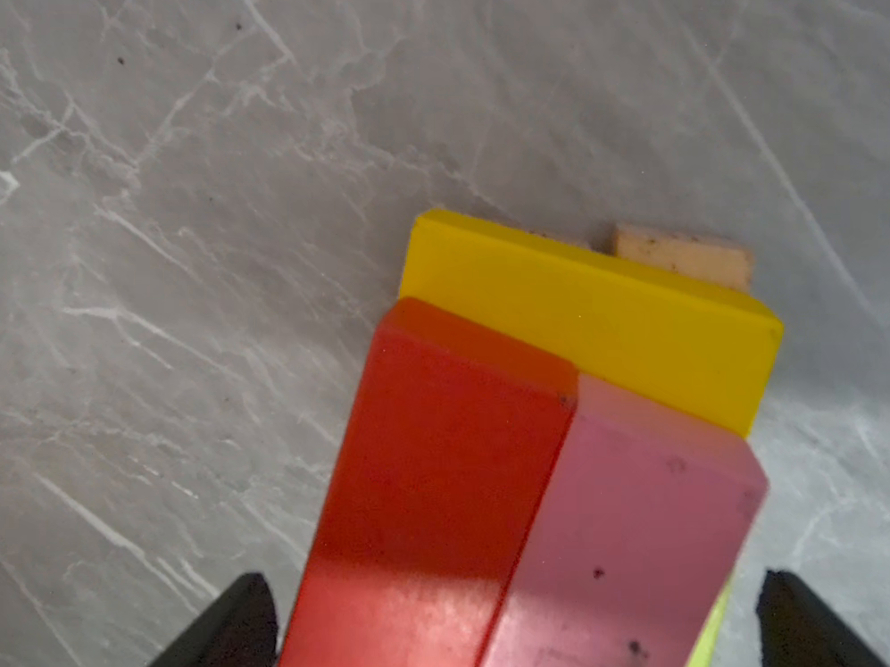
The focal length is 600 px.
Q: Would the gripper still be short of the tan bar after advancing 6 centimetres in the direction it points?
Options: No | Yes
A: No
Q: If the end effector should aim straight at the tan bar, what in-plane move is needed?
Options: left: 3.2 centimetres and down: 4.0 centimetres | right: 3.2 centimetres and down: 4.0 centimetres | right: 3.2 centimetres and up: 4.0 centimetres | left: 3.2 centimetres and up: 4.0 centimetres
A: right: 3.2 centimetres and up: 4.0 centimetres
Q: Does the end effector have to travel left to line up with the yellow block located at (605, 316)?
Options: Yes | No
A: No
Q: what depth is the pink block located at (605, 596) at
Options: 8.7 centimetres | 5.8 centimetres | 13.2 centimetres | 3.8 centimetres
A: 8.7 centimetres
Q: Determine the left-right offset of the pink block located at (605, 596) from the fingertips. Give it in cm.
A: Right: 1.4 centimetres.
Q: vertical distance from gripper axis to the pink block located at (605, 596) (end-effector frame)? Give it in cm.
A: Up: 0.8 centimetres.
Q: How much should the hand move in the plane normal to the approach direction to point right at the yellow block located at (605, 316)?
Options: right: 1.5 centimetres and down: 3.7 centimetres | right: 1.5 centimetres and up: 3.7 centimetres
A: right: 1.5 centimetres and up: 3.7 centimetres
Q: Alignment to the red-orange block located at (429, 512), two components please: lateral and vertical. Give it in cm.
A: Left: 1.1 centimetres and up: 1.8 centimetres.
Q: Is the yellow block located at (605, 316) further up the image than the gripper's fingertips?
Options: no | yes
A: yes
